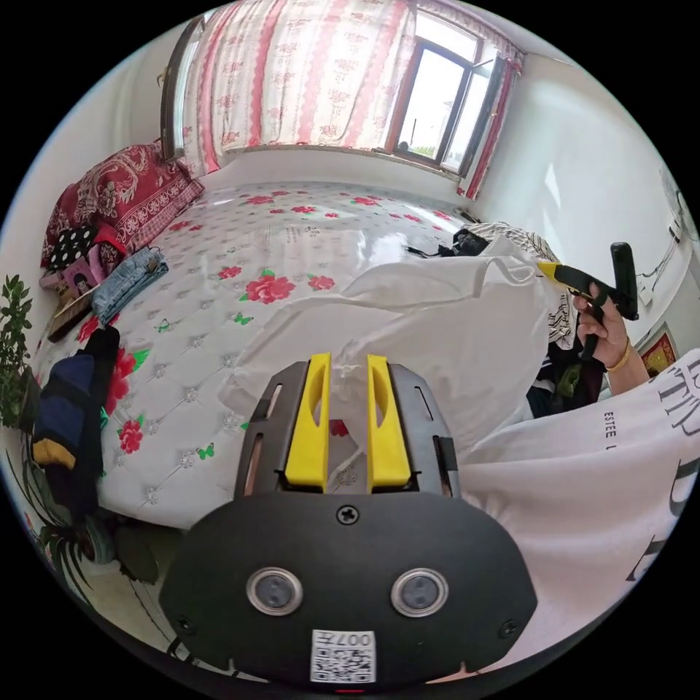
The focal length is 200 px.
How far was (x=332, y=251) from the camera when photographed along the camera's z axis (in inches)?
32.94

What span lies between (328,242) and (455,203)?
85.31 inches

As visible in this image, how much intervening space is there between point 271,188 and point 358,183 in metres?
0.835

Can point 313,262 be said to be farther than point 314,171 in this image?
No

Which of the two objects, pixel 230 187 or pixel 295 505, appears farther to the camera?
pixel 230 187

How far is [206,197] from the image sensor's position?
3.936ft

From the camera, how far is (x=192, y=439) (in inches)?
13.51

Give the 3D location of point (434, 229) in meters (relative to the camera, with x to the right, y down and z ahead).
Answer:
(0.620, -0.959, 1.319)

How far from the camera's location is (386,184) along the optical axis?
5.421 feet

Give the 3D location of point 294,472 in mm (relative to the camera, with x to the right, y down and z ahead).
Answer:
(-20, 40, 62)

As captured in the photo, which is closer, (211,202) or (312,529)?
(312,529)

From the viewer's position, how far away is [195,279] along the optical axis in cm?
61.8

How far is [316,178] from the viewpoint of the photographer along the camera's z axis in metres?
1.470

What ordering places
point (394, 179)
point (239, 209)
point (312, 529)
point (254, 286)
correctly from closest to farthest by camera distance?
point (312, 529), point (254, 286), point (239, 209), point (394, 179)

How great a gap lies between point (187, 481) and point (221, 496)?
0.084m

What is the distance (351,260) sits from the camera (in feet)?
2.672

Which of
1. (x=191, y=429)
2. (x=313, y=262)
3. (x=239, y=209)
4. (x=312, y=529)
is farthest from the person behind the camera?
(x=239, y=209)

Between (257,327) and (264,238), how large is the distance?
583 millimetres

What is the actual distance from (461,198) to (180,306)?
292.3 cm

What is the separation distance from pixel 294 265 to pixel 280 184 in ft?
4.649

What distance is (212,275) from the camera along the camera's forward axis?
0.644 m

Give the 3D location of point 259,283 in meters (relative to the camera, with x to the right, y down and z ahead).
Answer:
(-0.326, -0.252, 0.648)

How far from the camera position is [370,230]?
1.057 m
